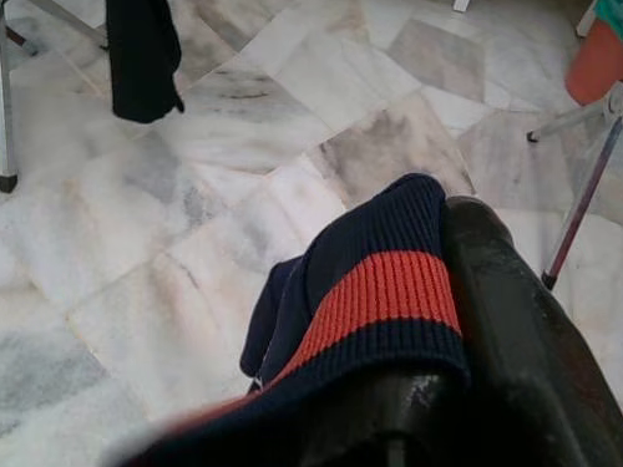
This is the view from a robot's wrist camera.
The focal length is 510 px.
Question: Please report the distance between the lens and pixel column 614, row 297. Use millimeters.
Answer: 981 millimeters

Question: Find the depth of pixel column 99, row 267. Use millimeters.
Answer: 914 millimeters

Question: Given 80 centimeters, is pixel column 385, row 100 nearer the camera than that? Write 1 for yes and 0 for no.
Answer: 0

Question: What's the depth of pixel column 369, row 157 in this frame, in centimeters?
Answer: 111.1 centimeters

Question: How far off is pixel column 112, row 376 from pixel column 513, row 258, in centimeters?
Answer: 85.6 centimeters

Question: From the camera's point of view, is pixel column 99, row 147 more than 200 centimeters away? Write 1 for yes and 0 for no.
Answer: 0

